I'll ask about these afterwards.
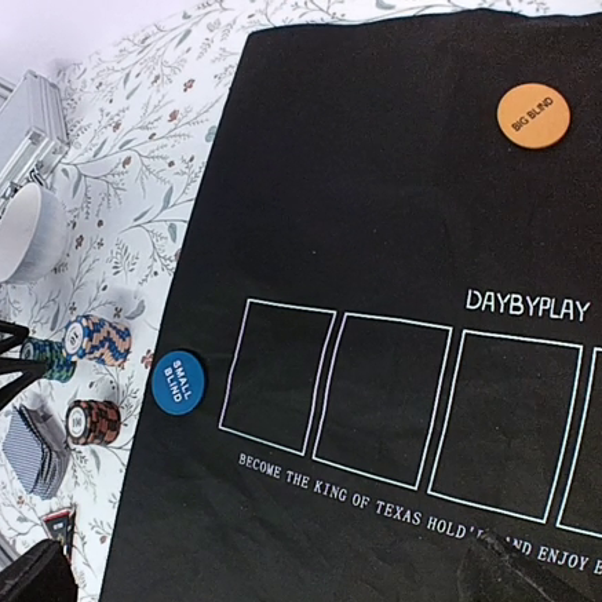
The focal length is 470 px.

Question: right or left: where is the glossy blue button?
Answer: left

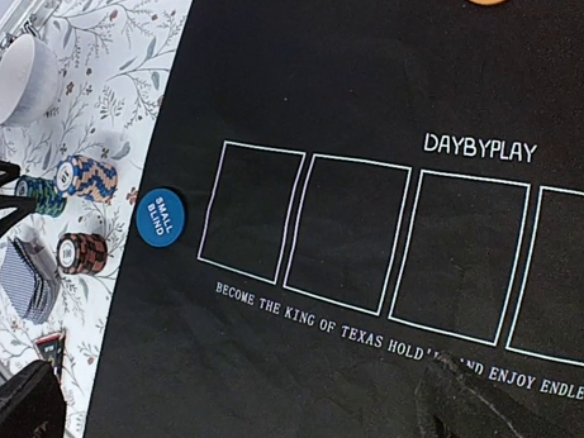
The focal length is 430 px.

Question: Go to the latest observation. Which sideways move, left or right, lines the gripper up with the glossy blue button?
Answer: left

